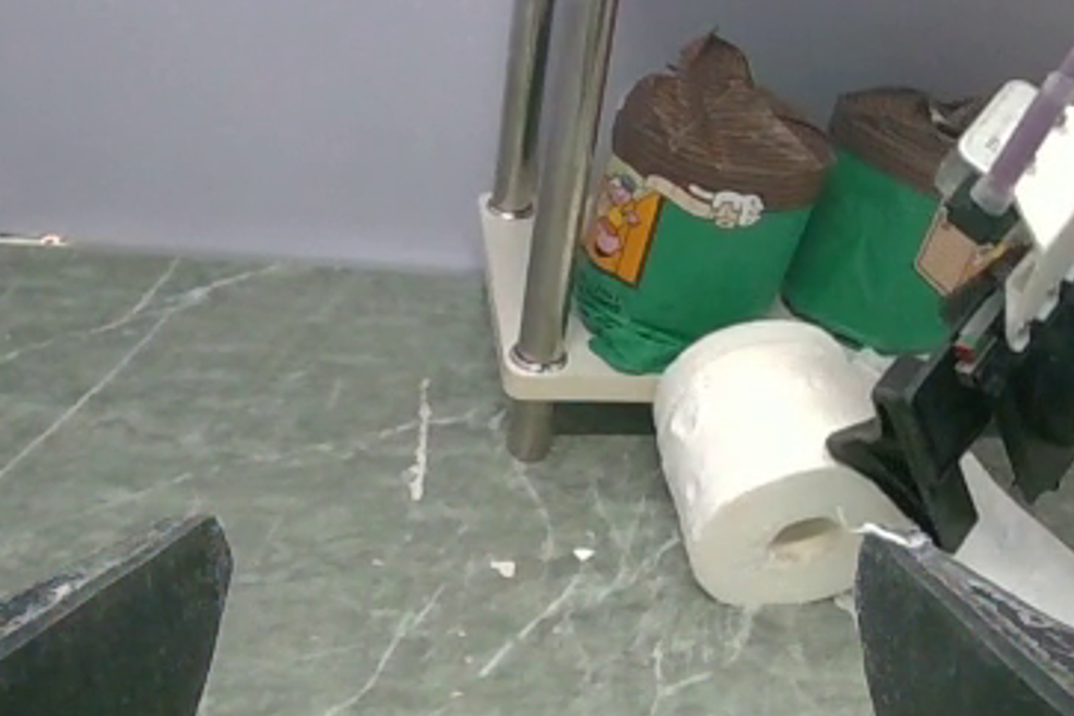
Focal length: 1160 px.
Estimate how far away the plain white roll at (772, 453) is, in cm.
59.4
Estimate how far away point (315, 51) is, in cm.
71.5
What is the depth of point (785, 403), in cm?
55.3
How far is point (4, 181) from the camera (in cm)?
74.9
